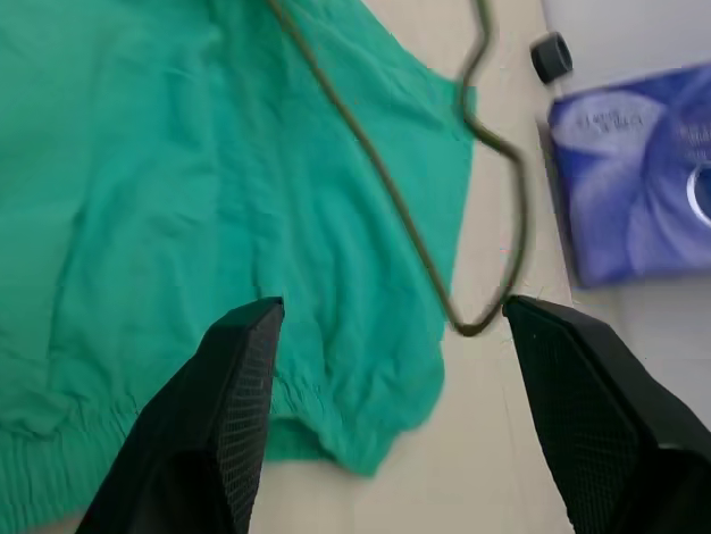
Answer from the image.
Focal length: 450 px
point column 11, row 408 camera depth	12.1 centimetres
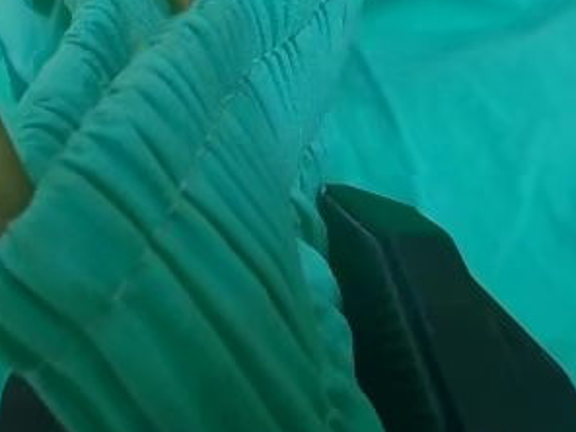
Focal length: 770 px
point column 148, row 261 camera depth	5.5 centimetres
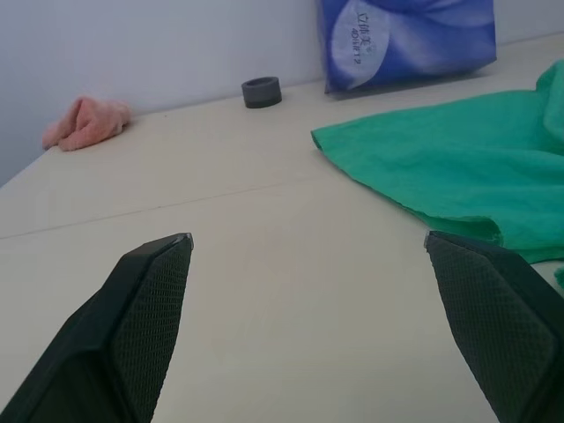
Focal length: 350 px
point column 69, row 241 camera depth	30.1 centimetres
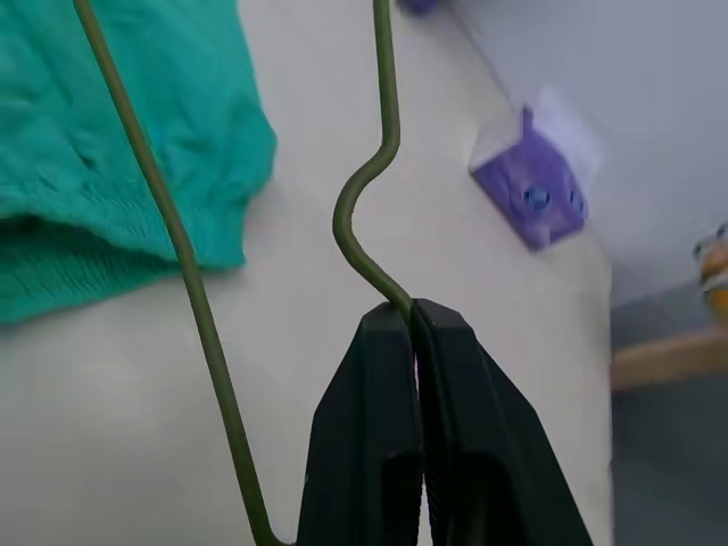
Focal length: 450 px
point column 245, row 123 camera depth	21.6 centimetres
